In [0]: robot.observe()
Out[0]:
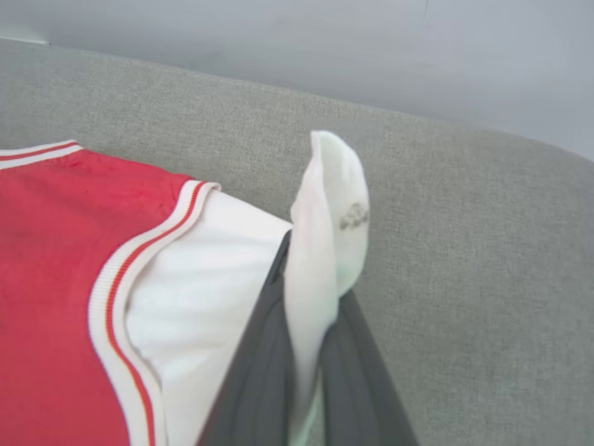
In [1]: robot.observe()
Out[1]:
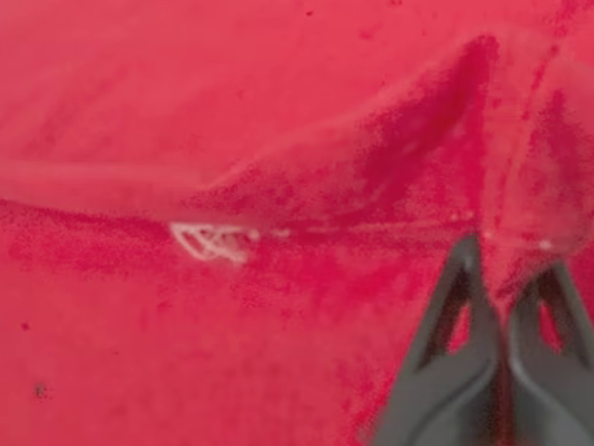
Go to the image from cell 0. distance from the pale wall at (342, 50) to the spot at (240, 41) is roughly 117 millimeters
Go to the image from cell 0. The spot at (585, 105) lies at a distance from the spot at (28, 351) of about 579 millimeters.
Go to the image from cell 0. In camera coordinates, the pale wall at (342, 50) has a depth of 341 millimeters.
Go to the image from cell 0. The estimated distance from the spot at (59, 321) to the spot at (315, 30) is 342 millimeters.
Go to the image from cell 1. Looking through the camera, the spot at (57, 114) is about 235 millimeters away.
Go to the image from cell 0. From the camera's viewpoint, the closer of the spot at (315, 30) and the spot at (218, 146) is the spot at (218, 146).
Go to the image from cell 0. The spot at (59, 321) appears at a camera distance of 152 millimeters.
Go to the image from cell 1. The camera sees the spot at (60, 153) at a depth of 224 millimeters.
